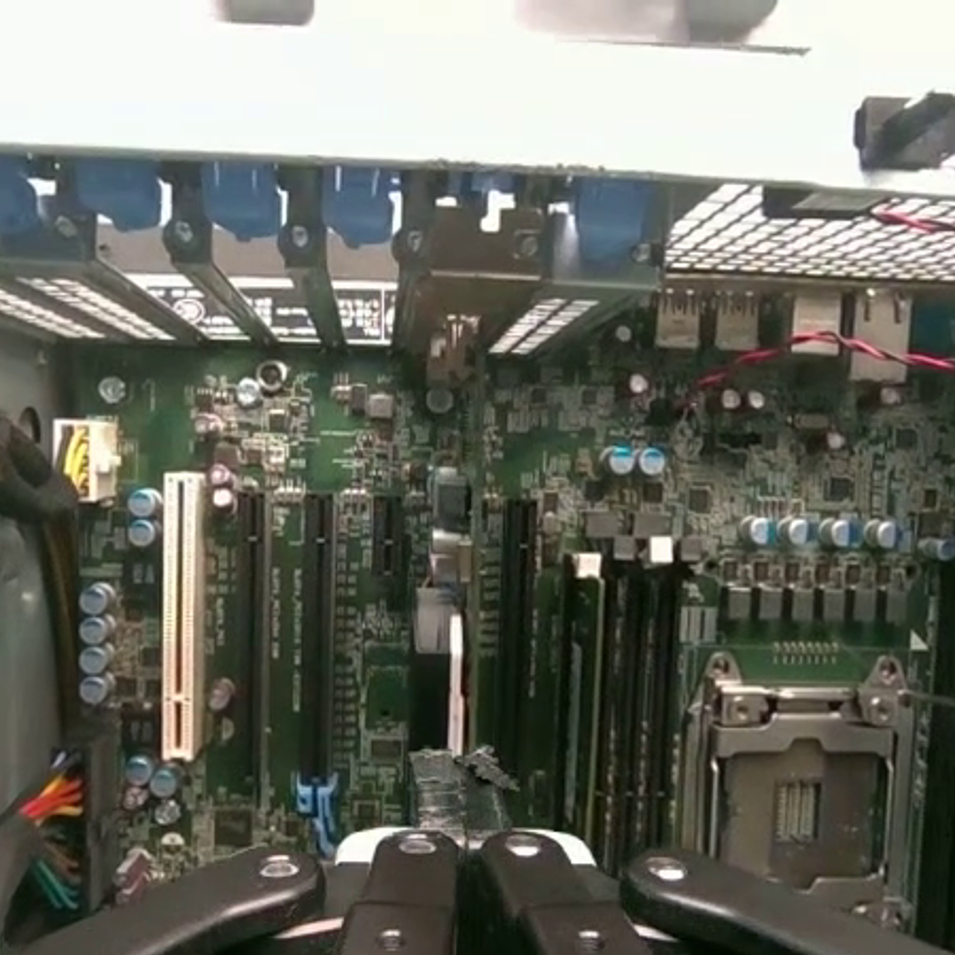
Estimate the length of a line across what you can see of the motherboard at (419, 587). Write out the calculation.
Actual size: about 27.4 cm
Edges: (81, 568), (937, 618)
Apparent size = sqrt((937 - 81)^2 + (618 - 568)^2) = 857 px
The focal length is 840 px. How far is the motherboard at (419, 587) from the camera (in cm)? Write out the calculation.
Distance from the camera = focal length * actual size / apparent size = 840 * 27.4 / 857 = 26.9 cm
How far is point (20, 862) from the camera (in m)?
0.206
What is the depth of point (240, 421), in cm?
25.7
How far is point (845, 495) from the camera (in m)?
0.266
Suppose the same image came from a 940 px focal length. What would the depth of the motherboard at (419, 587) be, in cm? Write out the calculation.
Distance from the camera = focal length * actual size / apparent size = 940 * 27.4 / 857 = 30.1 cm
